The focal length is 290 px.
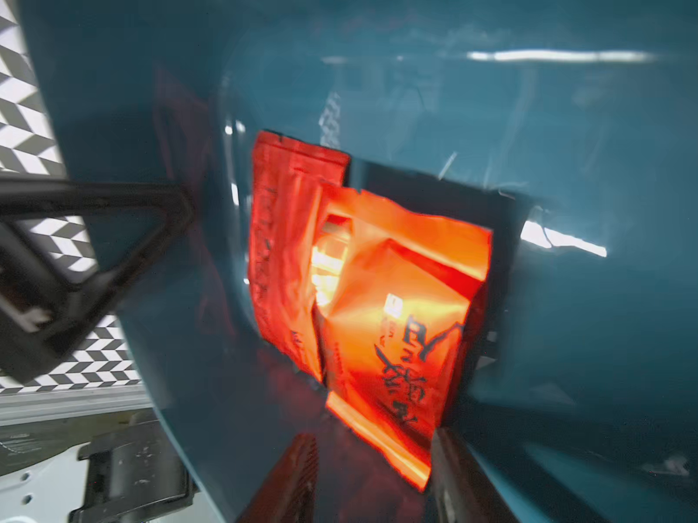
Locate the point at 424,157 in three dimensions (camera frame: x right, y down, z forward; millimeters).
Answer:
(23, -30, 91)

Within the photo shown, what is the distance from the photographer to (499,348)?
9.9 cm

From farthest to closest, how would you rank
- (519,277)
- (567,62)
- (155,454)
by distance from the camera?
(155,454) > (519,277) > (567,62)

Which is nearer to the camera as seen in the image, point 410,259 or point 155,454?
point 410,259

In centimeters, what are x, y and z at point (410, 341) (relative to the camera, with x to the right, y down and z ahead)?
(1.9, 2.3, 8.9)

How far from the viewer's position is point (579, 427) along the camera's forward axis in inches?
3.50

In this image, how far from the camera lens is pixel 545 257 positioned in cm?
8.1

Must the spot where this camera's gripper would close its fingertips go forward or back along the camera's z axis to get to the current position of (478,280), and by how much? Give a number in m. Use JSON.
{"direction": "back", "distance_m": 0.018}

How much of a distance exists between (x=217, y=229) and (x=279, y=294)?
58 millimetres

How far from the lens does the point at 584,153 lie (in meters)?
0.07

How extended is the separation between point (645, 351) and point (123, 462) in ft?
1.18

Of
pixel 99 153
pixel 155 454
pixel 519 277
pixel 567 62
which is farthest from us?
pixel 155 454

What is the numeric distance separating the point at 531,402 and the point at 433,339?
0.04 meters

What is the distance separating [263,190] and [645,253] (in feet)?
0.40

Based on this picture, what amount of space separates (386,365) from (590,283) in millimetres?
60

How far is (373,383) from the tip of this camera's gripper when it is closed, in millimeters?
17

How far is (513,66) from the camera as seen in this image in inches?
2.76

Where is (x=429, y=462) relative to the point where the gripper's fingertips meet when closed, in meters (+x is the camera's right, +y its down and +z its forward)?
(0.023, 0.011, 0.006)

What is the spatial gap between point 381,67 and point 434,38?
1.8 centimetres

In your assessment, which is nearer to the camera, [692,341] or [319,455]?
[692,341]

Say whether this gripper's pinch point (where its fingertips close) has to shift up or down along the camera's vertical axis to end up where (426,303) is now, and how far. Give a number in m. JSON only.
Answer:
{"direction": "up", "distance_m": 0.043}

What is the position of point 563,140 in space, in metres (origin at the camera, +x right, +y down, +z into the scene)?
(0.050, -0.026, 0.069)

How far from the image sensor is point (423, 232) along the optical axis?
0.08 m

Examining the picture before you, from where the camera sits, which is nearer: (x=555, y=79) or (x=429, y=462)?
(x=555, y=79)

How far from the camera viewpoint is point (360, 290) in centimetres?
9.6

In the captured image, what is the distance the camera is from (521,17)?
6.4cm

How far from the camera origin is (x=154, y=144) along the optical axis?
0.13 metres
